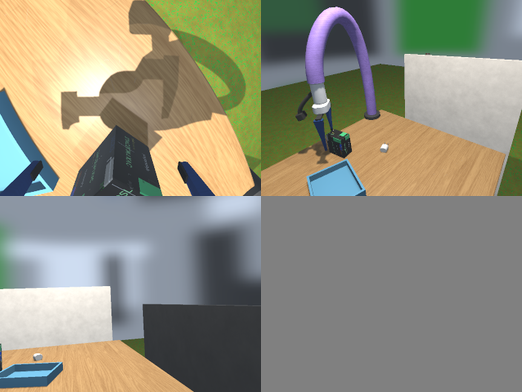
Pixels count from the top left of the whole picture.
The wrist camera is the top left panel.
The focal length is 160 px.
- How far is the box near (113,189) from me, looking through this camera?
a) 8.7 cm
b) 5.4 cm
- a
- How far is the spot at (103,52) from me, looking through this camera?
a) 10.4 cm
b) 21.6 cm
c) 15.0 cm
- c
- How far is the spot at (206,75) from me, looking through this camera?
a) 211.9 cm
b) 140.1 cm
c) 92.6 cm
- c
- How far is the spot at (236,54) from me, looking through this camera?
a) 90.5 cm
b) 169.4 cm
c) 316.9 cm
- a
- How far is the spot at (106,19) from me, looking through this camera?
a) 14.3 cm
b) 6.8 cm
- a
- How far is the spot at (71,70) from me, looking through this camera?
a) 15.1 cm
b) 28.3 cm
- a
